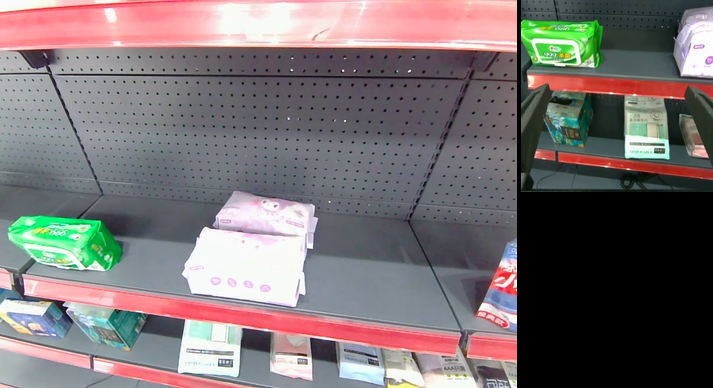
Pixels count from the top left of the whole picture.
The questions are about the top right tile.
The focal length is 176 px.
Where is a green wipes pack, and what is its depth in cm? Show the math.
Pixel: (558, 42)
Endpoints: (522, 43), (600, 44)
Apparent span = √((600 - 522)² + (44 - 43)²) = 78 px
Physical span ≈ 18.6 cm
Depth = focal length · physical span / apparent span = 176 · 18.6 / 78 = 42.0 cm
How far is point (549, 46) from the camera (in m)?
0.406
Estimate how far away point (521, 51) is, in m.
0.504
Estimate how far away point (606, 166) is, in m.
0.700
